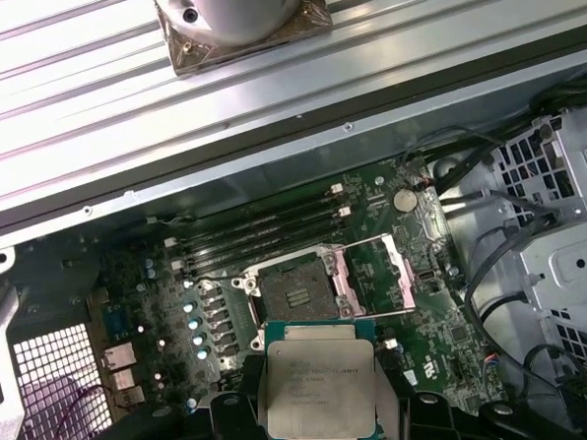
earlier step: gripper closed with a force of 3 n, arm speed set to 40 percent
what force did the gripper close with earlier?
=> 3 n
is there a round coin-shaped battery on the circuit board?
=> yes, there is
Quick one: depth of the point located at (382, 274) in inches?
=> 13.2
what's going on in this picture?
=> a gripper is holding a cpu over an open computer case, with the motherboard and its open socket visible below.
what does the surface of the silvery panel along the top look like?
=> it's shiny metal with long parallel ridges running across it.
